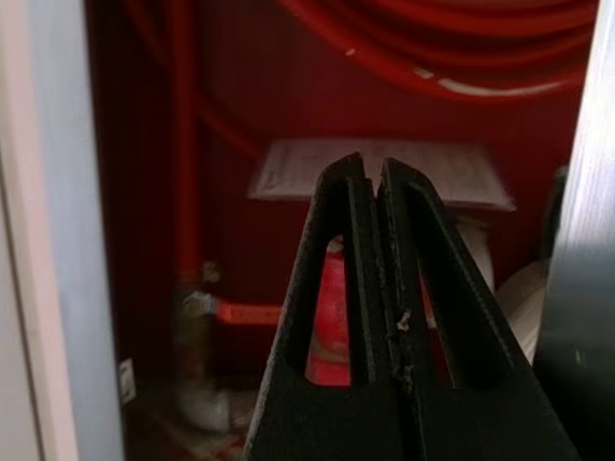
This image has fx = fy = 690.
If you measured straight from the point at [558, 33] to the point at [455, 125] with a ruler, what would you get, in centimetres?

14.8 cm

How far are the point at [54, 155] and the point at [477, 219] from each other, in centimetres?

40.0 cm

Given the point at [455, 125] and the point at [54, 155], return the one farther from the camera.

The point at [455, 125]

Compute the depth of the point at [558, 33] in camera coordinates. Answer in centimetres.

53.8 cm

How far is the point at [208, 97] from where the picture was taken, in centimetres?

63.8 cm

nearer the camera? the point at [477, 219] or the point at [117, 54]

The point at [117, 54]

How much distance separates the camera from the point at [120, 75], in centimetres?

58.7 cm

